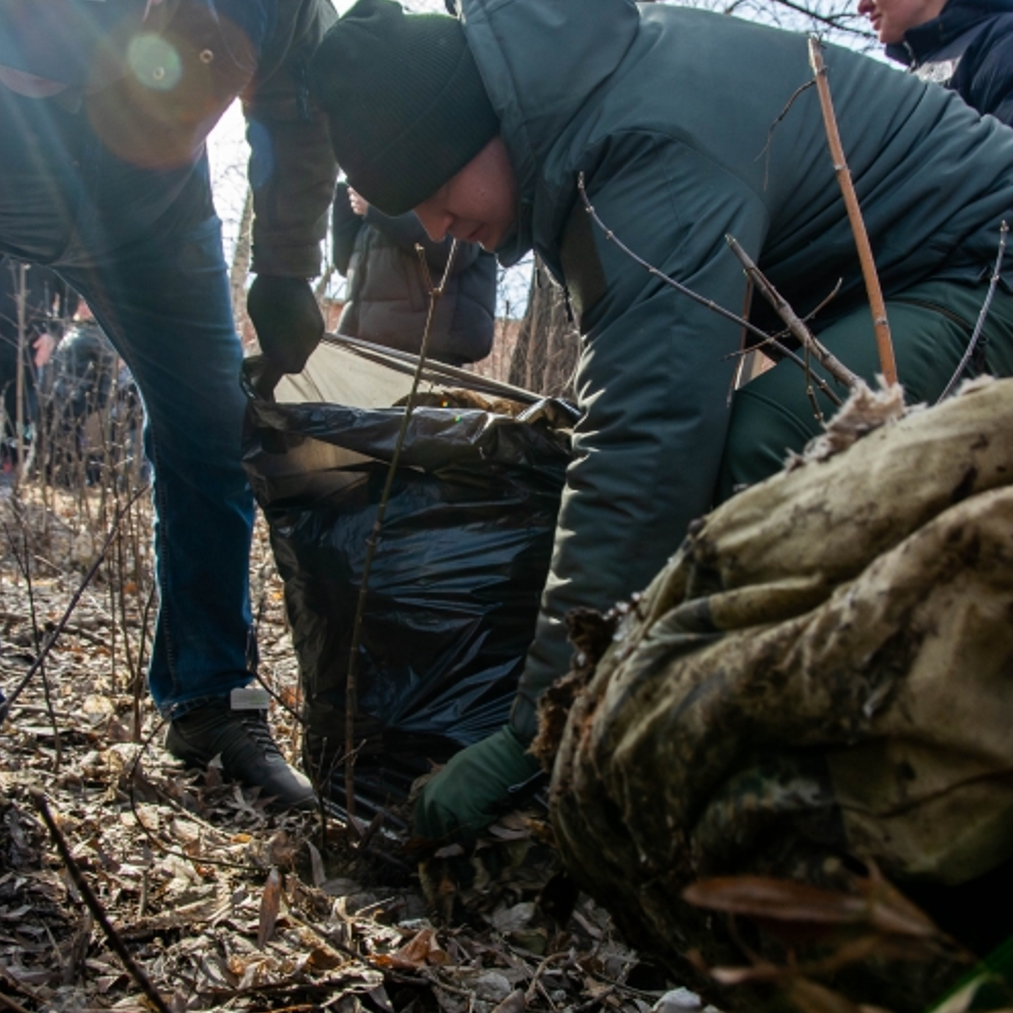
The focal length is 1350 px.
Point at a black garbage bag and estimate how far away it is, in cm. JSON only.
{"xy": [417, 562], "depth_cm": 185.4}
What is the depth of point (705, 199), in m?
1.509
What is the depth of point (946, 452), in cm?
91.0
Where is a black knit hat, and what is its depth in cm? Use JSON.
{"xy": [401, 101], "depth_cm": 166.3}
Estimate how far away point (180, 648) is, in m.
2.177
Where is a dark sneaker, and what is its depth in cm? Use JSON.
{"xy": [239, 752], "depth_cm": 206.9}
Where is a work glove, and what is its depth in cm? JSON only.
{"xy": [474, 789], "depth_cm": 154.9}
